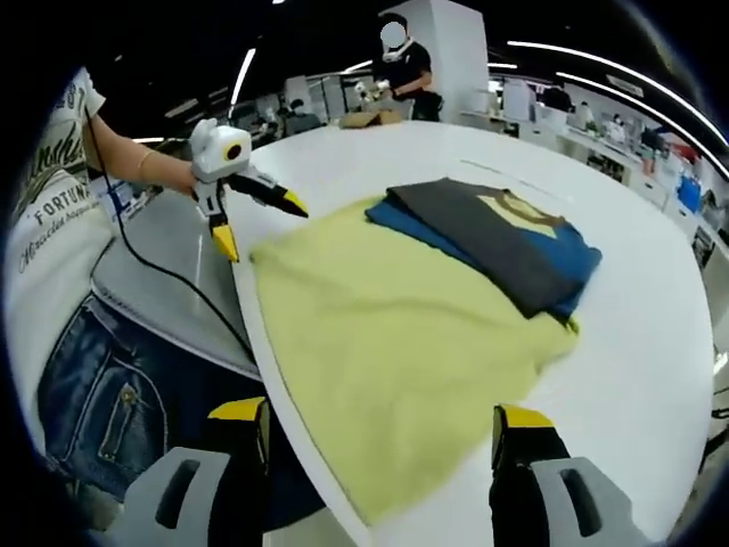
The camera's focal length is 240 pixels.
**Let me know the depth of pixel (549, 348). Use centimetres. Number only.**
17.1

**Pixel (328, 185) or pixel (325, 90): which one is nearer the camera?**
pixel (328, 185)

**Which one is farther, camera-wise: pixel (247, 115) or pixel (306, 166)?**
pixel (247, 115)

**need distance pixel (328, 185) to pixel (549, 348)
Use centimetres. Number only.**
49.1

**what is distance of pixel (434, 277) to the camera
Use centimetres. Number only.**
24.7

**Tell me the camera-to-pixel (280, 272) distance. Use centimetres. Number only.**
28.0

